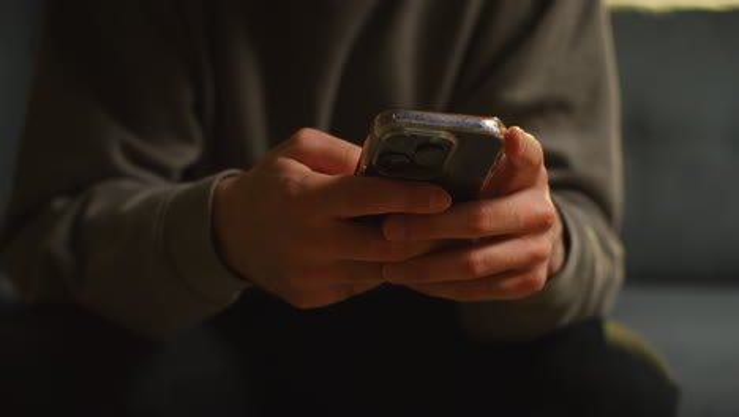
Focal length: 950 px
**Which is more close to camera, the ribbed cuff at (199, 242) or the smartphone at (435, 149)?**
the smartphone

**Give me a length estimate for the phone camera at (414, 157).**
approx. 3.8cm

